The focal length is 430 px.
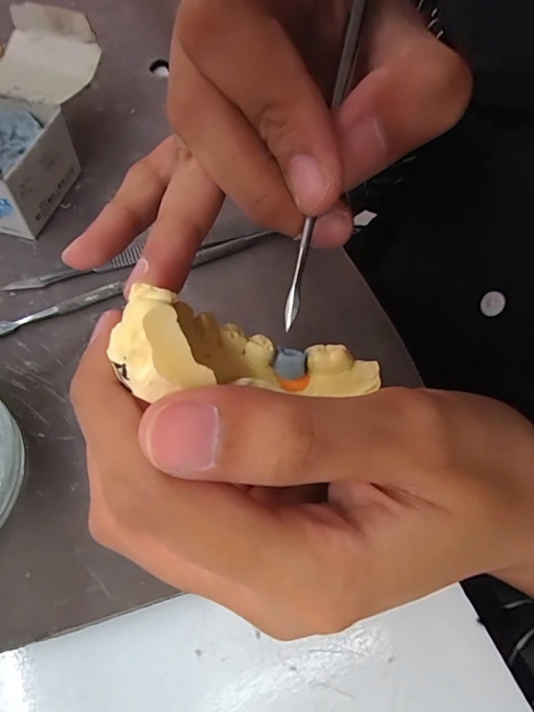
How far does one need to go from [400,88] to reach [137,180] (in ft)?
0.23

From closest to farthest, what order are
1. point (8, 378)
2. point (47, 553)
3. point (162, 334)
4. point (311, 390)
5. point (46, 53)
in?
point (162, 334)
point (311, 390)
point (47, 553)
point (8, 378)
point (46, 53)

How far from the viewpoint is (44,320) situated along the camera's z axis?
0.18 metres

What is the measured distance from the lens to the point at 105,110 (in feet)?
0.83

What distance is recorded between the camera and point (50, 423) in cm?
15.9

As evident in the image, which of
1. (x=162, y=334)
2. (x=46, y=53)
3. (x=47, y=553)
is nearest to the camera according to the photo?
(x=162, y=334)

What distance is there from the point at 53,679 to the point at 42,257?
0.571 feet

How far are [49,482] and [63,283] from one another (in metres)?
0.09

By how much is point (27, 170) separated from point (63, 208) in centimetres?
3.1

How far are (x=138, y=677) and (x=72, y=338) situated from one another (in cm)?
13.0

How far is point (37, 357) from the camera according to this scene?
0.17 meters

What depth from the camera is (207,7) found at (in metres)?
0.09

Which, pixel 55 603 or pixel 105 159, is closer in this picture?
pixel 55 603

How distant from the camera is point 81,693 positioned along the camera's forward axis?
0.12 m

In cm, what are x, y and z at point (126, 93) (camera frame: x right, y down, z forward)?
(-8.9, -16.0, 26.2)

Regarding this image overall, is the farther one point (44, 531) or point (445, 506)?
point (44, 531)

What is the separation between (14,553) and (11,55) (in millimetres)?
246

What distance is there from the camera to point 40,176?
7.64 inches

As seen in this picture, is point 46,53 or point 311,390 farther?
point 46,53

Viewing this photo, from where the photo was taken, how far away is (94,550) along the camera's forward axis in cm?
13.8

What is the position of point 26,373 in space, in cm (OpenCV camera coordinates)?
(-10.3, 0.7, 16.8)

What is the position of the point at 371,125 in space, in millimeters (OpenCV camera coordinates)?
(21, -49, 100)

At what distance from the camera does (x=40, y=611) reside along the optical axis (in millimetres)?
125
